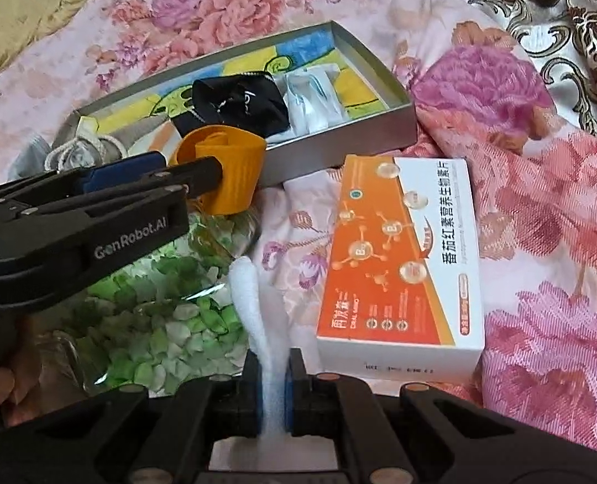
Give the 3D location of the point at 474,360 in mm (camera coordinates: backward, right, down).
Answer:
(-168, 80, 52)

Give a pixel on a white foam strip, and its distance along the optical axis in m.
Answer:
[261,314], 0.124 m

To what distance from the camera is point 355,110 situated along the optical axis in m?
0.354

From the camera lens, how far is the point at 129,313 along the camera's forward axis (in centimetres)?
21.4

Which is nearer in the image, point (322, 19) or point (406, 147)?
point (406, 147)

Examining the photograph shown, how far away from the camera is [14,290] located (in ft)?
0.327

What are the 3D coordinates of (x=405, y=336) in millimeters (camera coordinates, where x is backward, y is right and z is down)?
(-172, 47, 41)

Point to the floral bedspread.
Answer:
(571, 209)

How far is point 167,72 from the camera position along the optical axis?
46.6 cm

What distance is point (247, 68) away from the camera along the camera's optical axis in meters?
0.461

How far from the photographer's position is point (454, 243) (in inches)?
7.84

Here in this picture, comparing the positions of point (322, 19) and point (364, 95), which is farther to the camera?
point (322, 19)

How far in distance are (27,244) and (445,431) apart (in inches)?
4.84

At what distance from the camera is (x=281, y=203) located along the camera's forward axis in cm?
29.3

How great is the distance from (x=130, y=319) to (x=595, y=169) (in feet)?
1.042

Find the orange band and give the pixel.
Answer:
(231, 168)

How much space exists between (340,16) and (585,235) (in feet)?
1.485

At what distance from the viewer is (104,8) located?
586 millimetres

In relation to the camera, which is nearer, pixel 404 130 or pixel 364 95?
pixel 404 130

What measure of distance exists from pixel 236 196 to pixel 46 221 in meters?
0.109
